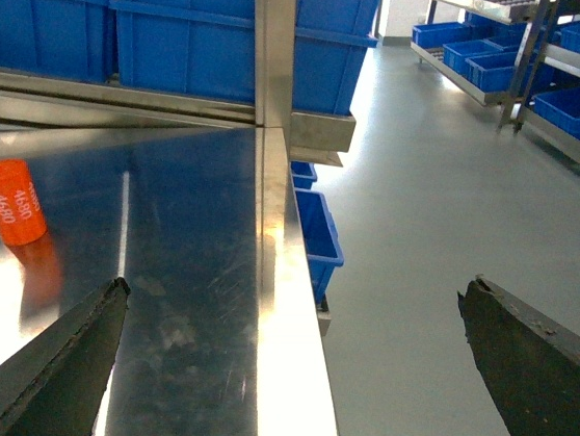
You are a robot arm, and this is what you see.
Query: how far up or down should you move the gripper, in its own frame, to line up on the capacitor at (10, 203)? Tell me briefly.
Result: It's 5.9 inches down in the gripper's frame.
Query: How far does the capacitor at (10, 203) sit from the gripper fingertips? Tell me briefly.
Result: It measures 16.5 inches.
